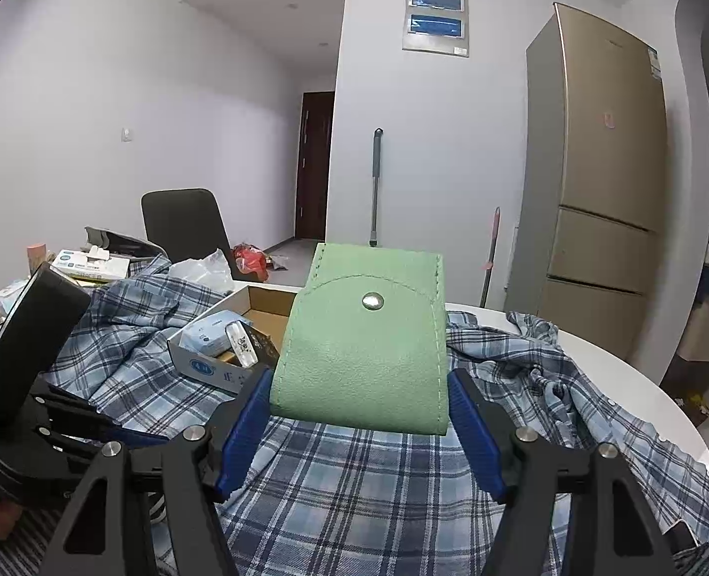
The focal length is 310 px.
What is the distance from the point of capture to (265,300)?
449 millimetres

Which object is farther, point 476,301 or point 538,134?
point 476,301

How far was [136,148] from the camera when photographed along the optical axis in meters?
1.450

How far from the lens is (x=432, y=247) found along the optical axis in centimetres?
145.8

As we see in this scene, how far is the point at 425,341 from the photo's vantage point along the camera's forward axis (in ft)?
0.422

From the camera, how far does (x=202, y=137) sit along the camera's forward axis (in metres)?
2.093

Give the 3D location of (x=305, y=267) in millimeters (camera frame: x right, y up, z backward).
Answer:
(-524, 226, -3282)

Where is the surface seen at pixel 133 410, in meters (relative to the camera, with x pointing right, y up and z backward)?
(-0.219, -0.121, -0.228)

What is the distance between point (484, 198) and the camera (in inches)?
52.37

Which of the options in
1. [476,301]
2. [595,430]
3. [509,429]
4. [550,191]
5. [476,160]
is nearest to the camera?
[509,429]

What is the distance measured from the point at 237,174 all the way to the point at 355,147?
6.018 ft

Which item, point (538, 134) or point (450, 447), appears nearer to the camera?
point (450, 447)

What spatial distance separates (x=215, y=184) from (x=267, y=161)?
1007mm

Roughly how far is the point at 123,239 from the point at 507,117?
156.9cm

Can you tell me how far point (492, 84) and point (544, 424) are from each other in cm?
150.6

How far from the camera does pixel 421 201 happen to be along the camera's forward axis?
1404mm

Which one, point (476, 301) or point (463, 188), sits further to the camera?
point (476, 301)

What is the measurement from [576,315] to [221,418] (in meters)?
1.204

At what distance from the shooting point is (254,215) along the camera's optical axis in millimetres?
3231

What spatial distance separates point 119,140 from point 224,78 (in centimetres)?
129.1

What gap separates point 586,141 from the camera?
726 mm

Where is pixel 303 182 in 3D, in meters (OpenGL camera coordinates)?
(-0.721, 1.500, -4.156)

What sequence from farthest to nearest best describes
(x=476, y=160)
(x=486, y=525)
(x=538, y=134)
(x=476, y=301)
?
1. (x=476, y=301)
2. (x=476, y=160)
3. (x=538, y=134)
4. (x=486, y=525)
